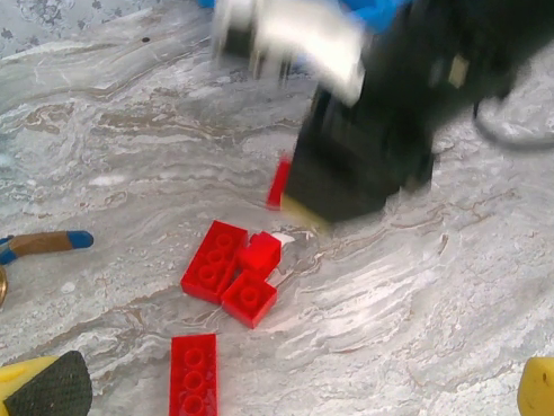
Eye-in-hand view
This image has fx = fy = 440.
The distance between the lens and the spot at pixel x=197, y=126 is 481 mm.
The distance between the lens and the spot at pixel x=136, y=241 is 392 mm.
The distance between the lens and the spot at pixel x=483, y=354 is 336 mm.
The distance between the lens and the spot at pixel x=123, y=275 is 372 mm.
